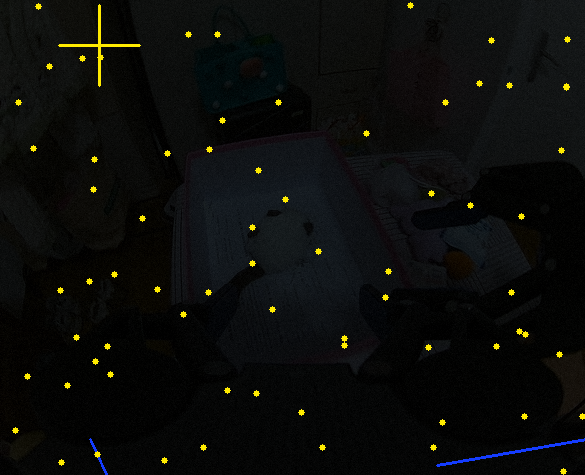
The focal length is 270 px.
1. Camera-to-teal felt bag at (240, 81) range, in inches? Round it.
Around 31 inches.
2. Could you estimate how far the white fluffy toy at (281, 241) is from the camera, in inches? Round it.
Its depth is about 12 inches.
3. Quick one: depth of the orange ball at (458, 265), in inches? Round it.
Roughly 13 inches from the viewpoint.
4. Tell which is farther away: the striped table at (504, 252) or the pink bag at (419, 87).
The pink bag, I'd say.
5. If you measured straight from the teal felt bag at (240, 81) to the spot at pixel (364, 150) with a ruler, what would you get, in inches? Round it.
Just about 32 inches.
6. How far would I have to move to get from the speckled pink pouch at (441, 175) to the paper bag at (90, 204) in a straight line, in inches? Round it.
It comes to 42 inches.
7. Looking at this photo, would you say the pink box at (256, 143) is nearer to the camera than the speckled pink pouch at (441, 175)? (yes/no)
Yes.
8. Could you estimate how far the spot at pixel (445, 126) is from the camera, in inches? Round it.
Somewhere near 36 inches.
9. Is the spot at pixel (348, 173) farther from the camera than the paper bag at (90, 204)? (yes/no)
No.
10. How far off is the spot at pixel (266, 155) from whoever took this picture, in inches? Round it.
I'd estimate 15 inches.
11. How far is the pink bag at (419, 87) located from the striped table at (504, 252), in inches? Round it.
roughly 31 inches
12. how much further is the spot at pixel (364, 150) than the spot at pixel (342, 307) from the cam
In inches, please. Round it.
42 inches, approximately.
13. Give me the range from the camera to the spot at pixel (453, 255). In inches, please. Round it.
It's roughly 13 inches from the lens.
